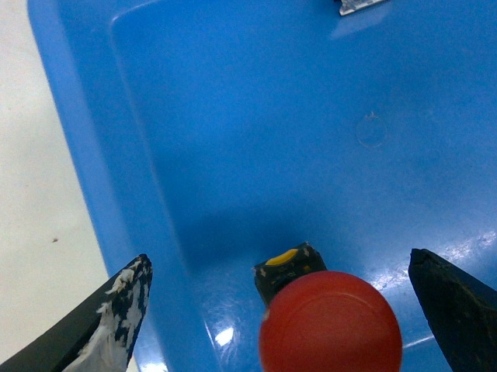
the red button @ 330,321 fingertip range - 2.7 centimeters.
